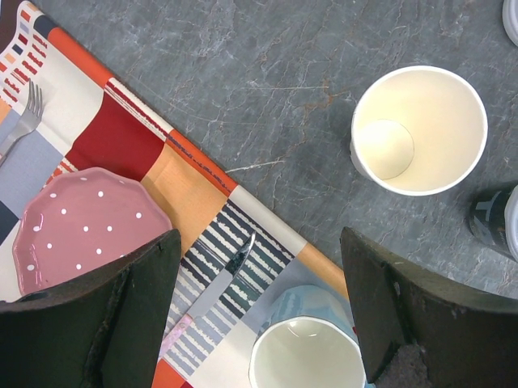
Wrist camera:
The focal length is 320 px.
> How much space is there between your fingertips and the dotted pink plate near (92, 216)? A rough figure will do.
About 0.28 m
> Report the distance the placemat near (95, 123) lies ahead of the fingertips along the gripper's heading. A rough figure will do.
About 0.21 m
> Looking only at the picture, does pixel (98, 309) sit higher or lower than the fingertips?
Lower
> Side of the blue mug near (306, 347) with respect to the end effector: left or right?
Right
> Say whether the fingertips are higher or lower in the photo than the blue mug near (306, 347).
Higher
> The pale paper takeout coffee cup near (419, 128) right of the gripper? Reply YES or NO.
YES
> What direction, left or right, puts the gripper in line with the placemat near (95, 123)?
Left
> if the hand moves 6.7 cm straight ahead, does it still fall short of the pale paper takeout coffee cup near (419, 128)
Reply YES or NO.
YES
